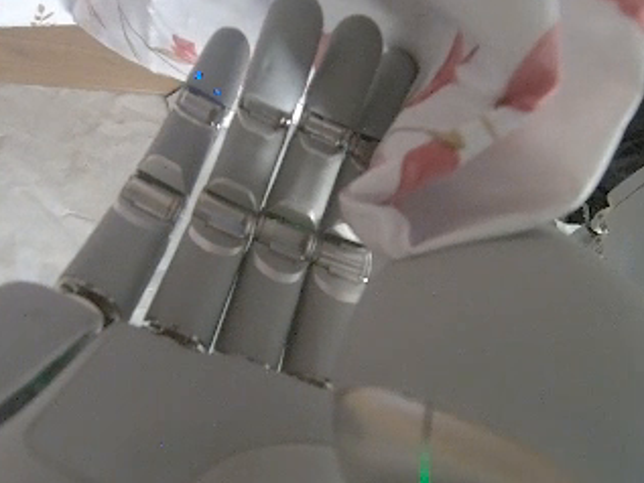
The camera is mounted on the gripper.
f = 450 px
1. Depth reading at point (78, 74)?
52.2 cm.
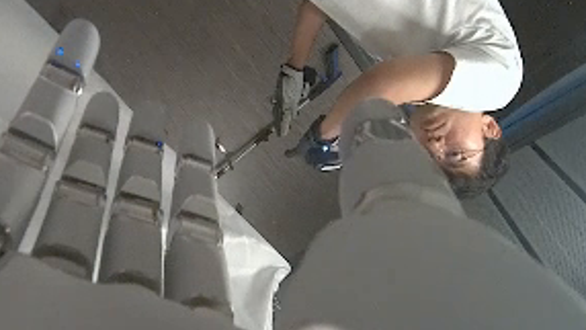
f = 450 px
2. Depth reading at point (574, 275)?
164.2 cm.
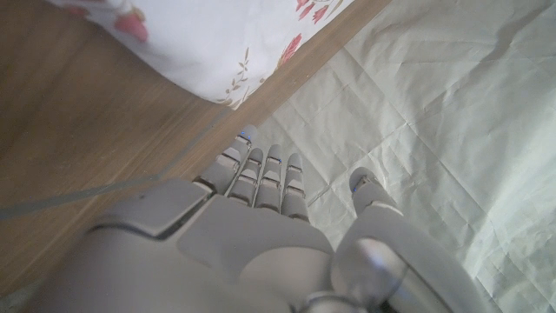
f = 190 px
3. Depth reading at point (337, 94)?
51.4 cm.
